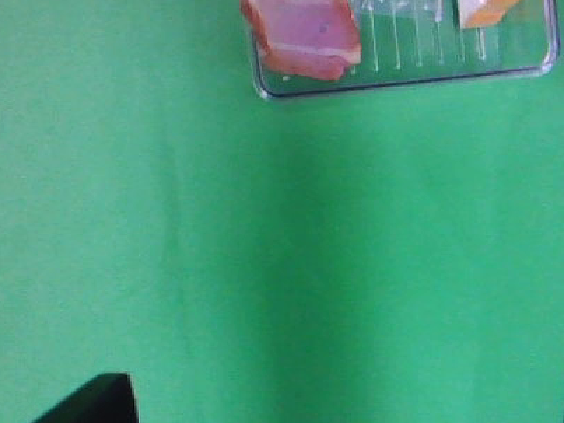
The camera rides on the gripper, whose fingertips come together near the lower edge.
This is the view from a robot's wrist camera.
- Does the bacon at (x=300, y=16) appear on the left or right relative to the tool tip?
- The bacon at (x=300, y=16)? left.
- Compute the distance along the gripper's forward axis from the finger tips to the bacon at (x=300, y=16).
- About 240 mm.
